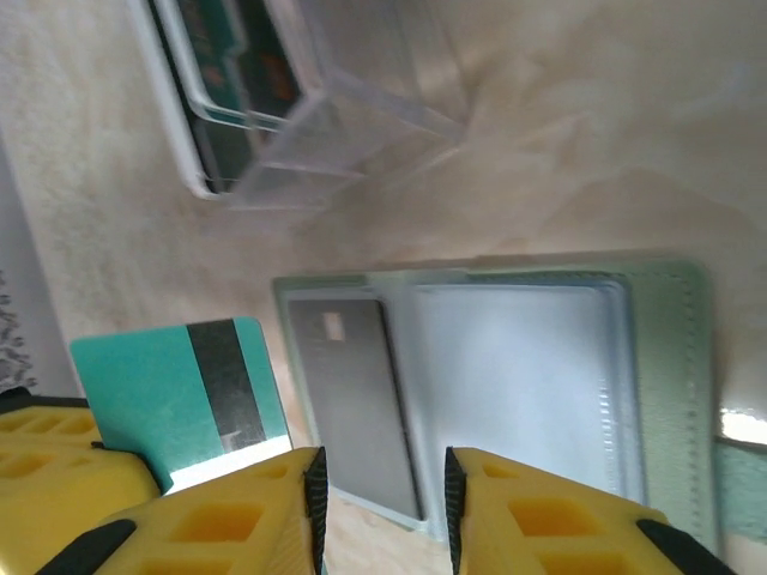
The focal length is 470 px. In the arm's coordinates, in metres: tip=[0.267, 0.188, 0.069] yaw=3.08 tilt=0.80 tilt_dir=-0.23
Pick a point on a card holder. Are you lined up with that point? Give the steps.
Card holder: at (678, 397)
Spot straight below the gripper: (524, 377)
Error right in the image ≈ 0.036 m
Error up in the image ≈ 0.006 m (as if seen from straight overhead; perspective puts the point's pixel below the landing spot)
Image right, in the arm's axes = (cos(yaw), sin(yaw)) = (cos(3.08), sin(3.08)) = (-0.998, 0.062)
Image up, in the arm's axes = (-sin(yaw), cos(yaw)) = (-0.062, -0.998)
Move = error right × image right + error up × image up = 0.036 × (-0.998, 0.062) + 0.006 × (-0.062, -0.998) = (-0.036, -0.004) m
Goal = tip + move = (0.267, 0.188) + (-0.036, -0.004) = (0.231, 0.184) m
Length of the move = √((-0.036)² + (-0.004)²) = 0.036 m
Lined up (within 0.02 m)? 0.036 ≥ 0.02, so no
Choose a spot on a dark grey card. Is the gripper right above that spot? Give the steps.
Dark grey card: at (352, 397)
Spot straight below the gripper: (524, 377)
Error right in the image ≈ -0.068 m
Error up in the image ≈ -0.034 m
Image right, in the arm's axes = (cos(yaw), sin(yaw)) = (cos(3.08), sin(3.08)) = (-0.998, 0.062)
Image up, in the arm's axes = (-sin(yaw), cos(yaw)) = (-0.062, -0.998)
Move = error right × image right + error up × image up = -0.068 × (-0.998, 0.062) + (-0.034) × (-0.062, -0.998) = (0.070, 0.030) m
Goal = tip + move = (0.267, 0.188) + (0.070, 0.030) = (0.337, 0.218) m
Length of the move = √(0.070² + 0.030²) = 0.076 m
Lined up (within 0.02 m)? 0.076 ≥ 0.02, so no
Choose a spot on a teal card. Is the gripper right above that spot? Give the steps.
Teal card: at (144, 383)
Spot straight below the gripper: (524, 377)
Error right in the image ≈ -0.061 m
Error up in the image ≈ 0.004 m
Image right, in the arm's axes = (cos(yaw), sin(yaw)) = (cos(3.08), sin(3.08)) = (-0.998, 0.062)
Image up, in the arm's axes = (-sin(yaw), cos(yaw)) = (-0.062, -0.998)
Move = error right × image right + error up × image up = -0.061 × (-0.998, 0.062) + 0.004 × (-0.062, -0.998) = (0.061, -0.008) m
Goal = tip + move = (0.267, 0.188) + (0.061, -0.008) = (0.328, 0.180) m
Length of the move = √(0.061² + (-0.008)²) = 0.062 m
Lined up (within 0.02 m)? 0.062 ≥ 0.02, so no
